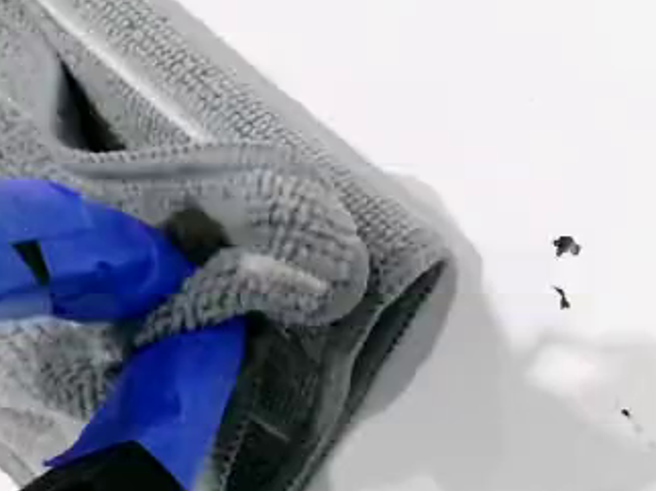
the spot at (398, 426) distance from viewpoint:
17.0 centimetres
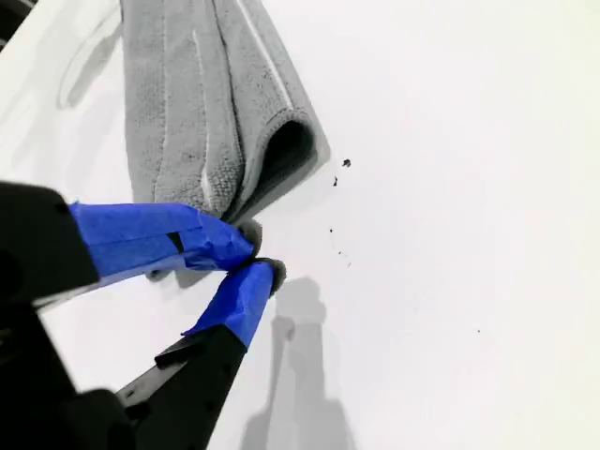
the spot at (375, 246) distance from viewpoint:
14.9 centimetres
